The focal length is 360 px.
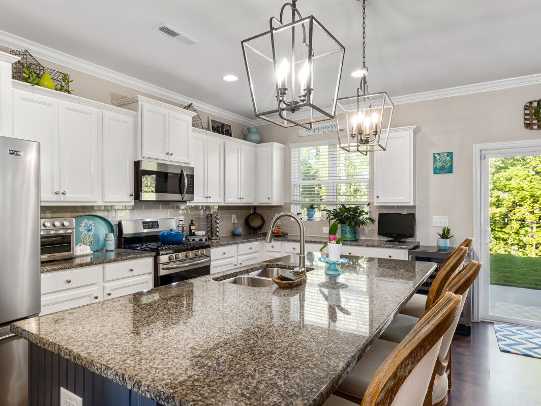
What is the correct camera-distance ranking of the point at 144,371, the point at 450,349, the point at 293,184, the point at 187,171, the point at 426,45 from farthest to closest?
the point at 293,184
the point at 187,171
the point at 426,45
the point at 450,349
the point at 144,371

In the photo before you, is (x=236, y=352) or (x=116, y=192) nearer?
(x=236, y=352)

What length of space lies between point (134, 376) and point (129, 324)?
0.41 meters

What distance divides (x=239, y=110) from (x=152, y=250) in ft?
8.08

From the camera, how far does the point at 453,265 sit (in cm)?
190

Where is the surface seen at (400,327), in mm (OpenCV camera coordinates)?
(693, 670, 1944)

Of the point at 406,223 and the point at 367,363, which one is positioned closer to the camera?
the point at 367,363

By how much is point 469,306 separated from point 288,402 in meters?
3.40

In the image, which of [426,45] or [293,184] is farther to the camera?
[293,184]

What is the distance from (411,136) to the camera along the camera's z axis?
4195mm

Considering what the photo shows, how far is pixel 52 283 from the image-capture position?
246 centimetres

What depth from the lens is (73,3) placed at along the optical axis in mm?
2293

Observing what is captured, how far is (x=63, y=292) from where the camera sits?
2538 mm

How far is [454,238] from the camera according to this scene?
13.7 ft

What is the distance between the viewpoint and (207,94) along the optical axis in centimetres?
422

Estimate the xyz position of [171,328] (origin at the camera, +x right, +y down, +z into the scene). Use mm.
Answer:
(-338, 424, 1184)

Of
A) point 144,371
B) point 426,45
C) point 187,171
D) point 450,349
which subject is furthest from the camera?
point 187,171

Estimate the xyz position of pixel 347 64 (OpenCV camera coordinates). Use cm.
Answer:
(71, -130, 337)

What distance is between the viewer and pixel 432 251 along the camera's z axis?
386 cm

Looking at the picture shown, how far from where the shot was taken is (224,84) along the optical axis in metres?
3.88

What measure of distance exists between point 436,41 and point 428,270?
1.86 meters

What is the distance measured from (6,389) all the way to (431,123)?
4638mm

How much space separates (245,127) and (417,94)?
2418mm
